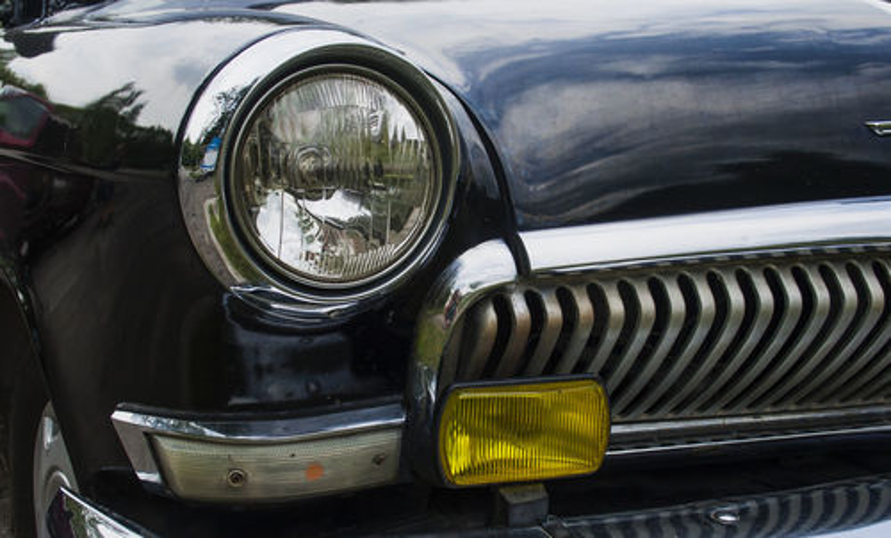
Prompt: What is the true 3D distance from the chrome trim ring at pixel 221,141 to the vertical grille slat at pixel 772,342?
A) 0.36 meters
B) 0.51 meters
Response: B) 0.51 meters

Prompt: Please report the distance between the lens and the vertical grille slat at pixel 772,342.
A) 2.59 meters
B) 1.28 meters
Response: B) 1.28 meters

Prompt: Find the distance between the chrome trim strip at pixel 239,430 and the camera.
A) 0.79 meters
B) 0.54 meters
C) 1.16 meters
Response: C) 1.16 meters

